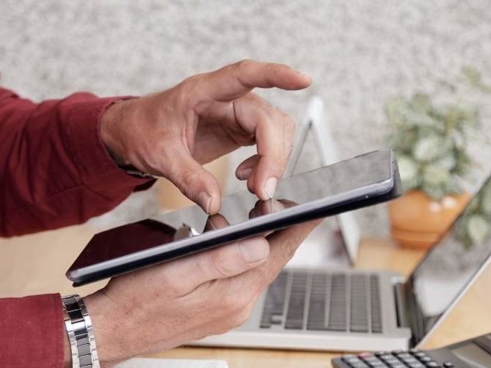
which is deeper the digital tablet or the laptop near (430,282)
Answer:
The laptop
